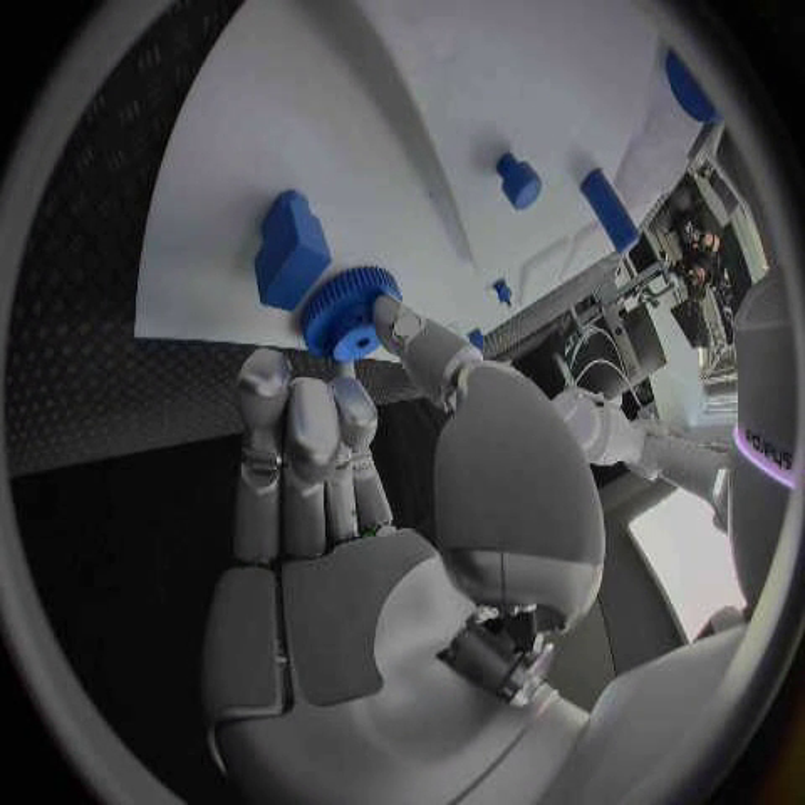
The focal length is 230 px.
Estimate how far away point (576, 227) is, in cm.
14.0
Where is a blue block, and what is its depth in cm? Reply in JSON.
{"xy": [294, 252], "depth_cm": 4.9}
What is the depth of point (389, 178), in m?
0.067
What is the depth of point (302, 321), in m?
0.109
